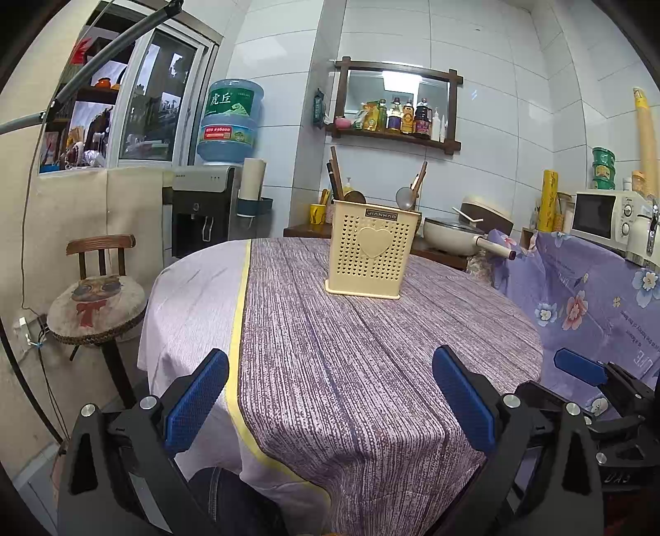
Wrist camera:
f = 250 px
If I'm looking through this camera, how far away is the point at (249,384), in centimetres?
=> 20.0 cm
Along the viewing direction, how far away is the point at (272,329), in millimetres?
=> 295 mm
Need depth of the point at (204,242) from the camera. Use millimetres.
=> 961 mm
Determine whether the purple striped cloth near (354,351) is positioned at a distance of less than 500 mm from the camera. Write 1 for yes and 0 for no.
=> 1
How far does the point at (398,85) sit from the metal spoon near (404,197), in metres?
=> 1.264 m
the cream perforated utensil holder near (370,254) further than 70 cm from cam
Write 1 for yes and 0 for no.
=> 0
